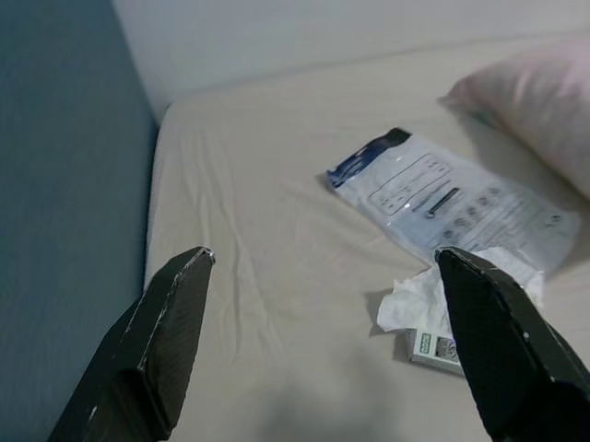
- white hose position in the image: not visible
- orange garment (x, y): orange garment not found
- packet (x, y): (452, 197)
